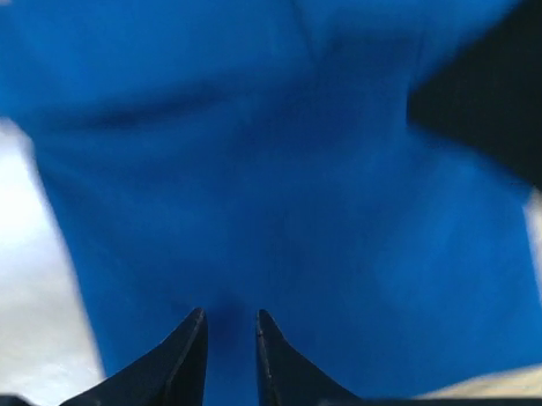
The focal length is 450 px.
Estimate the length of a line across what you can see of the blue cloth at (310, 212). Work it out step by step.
True size ≈ 19.1 cm
Edges: (58, 222), (525, 204)
Size in pixels = √((525 - 58)² + (222 - 204)²) = 467 px
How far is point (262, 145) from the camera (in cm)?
16.7
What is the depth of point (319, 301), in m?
0.184
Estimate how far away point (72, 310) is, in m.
0.174
